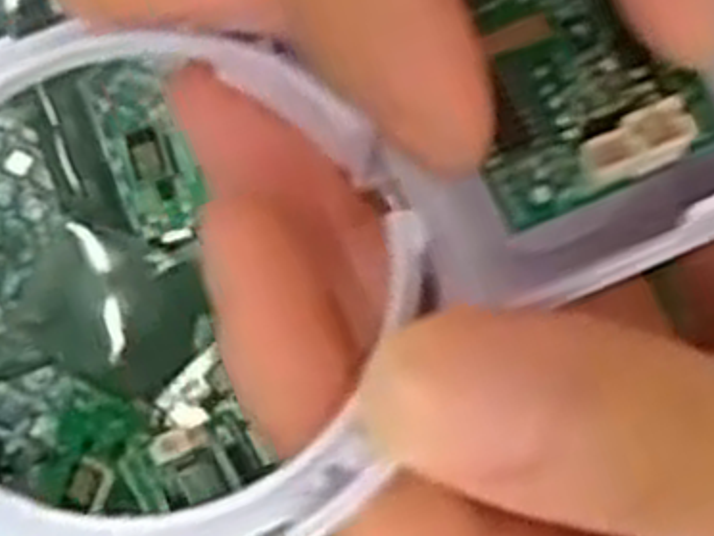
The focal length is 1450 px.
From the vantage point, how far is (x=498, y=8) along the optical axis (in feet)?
0.523

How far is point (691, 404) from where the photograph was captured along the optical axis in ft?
0.457

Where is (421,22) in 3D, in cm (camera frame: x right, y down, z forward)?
(0.6, -2.3, 13.5)

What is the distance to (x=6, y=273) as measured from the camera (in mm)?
363

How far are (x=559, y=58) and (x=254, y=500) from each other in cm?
5.8

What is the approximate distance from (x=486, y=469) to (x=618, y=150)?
3.6 centimetres

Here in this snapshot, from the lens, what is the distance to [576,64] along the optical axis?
0.515 feet

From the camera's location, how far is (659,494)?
0.139 metres

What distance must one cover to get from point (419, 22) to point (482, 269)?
3.4 centimetres

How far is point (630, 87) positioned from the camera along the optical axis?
0.157 metres

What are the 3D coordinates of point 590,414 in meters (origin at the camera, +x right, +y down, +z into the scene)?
(0.022, 0.014, 0.138)

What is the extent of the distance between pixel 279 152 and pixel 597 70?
0.123ft

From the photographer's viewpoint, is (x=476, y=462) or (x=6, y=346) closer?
(x=476, y=462)

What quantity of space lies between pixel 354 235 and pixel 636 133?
0.037m

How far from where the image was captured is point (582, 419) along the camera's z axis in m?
0.138

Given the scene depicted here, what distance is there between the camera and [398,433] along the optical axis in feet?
0.460

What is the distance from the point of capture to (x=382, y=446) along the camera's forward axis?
0.141m

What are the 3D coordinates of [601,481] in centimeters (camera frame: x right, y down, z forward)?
(2.4, 2.0, 13.9)
